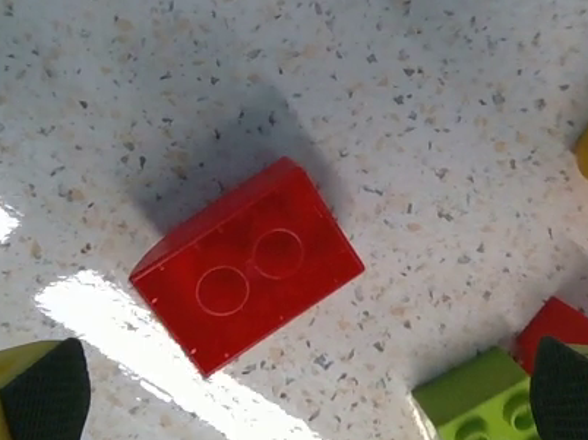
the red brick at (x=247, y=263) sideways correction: 1.5 cm left
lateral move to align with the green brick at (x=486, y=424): 5.0 cm right
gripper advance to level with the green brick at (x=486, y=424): 4.3 cm
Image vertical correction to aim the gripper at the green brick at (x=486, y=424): down
